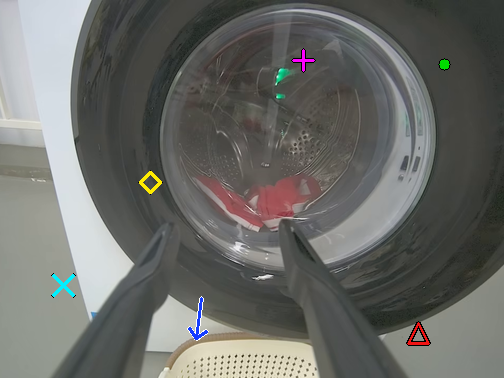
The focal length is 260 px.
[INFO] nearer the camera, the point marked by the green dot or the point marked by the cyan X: The point marked by the green dot.
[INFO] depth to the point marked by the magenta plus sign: 11.3 in.
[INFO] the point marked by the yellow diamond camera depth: 11.4 in.
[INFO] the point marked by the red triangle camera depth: 24.9 in.
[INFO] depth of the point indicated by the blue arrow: 15.9 in.
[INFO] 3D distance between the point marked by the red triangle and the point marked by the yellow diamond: 28.1 in.
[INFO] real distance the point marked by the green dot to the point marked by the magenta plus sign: 5.2 in.
